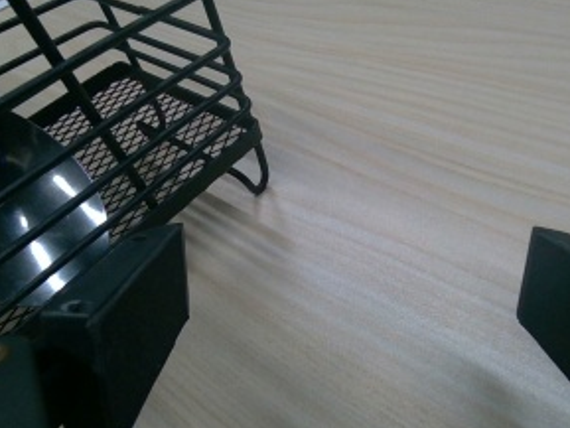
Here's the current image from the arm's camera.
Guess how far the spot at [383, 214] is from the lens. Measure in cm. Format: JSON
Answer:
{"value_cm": 15.0}
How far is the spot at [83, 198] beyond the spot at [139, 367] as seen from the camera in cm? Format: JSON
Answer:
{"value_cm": 4.5}
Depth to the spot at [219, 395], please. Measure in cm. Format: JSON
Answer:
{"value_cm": 12.2}
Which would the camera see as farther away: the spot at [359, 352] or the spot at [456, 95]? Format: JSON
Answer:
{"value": "spot at [456, 95]"}
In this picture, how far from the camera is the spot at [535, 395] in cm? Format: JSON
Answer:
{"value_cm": 10.6}
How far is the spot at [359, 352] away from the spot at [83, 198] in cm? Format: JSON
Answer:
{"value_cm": 8.6}
